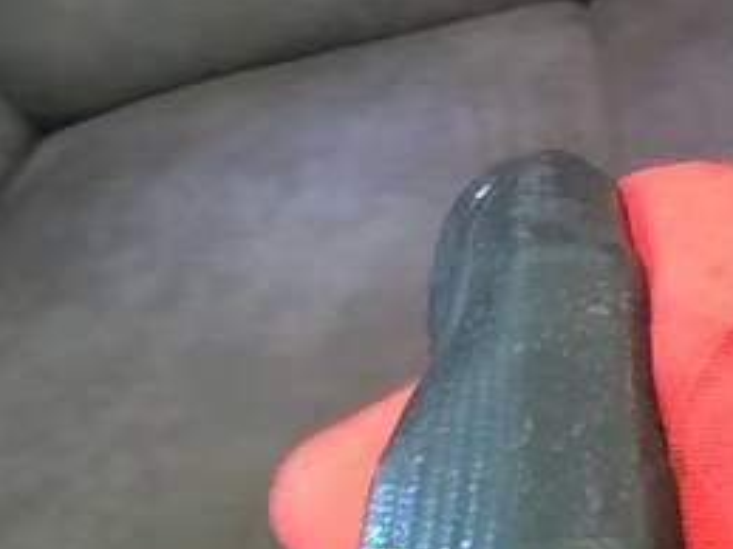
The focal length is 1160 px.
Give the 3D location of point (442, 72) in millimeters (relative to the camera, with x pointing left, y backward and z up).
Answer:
(-54, -826, 148)

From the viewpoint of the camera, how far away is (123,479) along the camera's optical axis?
610 mm

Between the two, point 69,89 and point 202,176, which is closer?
point 202,176

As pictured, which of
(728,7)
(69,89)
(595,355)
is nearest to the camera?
(595,355)

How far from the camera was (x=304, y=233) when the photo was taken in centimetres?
69.5

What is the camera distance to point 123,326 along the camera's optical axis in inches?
26.92

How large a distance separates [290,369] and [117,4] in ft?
1.45

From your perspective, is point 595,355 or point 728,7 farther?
point 728,7

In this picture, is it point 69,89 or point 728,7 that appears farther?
point 69,89

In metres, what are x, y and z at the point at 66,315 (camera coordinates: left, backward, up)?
(0.173, -0.713, -0.021)

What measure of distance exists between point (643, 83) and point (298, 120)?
0.24 m

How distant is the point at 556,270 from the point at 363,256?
0.59 metres

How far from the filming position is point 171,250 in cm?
72.8

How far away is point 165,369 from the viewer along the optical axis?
645mm

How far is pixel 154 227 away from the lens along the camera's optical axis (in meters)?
0.76

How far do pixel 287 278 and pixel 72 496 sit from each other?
0.15m

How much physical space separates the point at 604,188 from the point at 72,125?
935 millimetres

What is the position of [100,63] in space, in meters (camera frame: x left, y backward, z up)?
(0.213, -0.951, 0.172)

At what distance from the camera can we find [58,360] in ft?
2.23

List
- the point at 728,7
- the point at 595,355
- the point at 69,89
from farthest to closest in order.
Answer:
the point at 69,89, the point at 728,7, the point at 595,355

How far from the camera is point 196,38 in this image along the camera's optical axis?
932 millimetres

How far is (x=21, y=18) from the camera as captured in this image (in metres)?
0.95

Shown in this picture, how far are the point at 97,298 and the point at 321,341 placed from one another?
164mm
